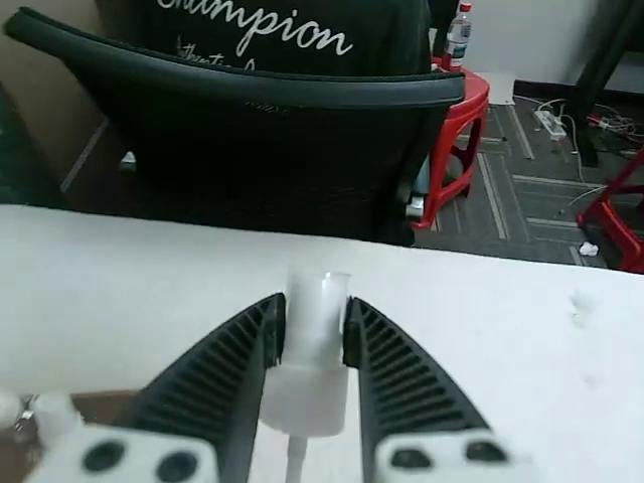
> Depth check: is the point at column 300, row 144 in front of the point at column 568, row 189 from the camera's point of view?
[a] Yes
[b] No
[a] Yes
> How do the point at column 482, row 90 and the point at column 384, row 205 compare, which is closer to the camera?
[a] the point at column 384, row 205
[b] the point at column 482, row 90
[a] the point at column 384, row 205
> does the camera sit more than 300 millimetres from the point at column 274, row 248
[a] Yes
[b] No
[a] Yes
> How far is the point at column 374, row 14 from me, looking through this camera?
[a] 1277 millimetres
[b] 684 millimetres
[b] 684 millimetres
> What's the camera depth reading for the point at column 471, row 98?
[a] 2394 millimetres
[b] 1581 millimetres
[b] 1581 millimetres
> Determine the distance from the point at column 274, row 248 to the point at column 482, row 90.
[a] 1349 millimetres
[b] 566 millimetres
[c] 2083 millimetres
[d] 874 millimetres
[a] 1349 millimetres
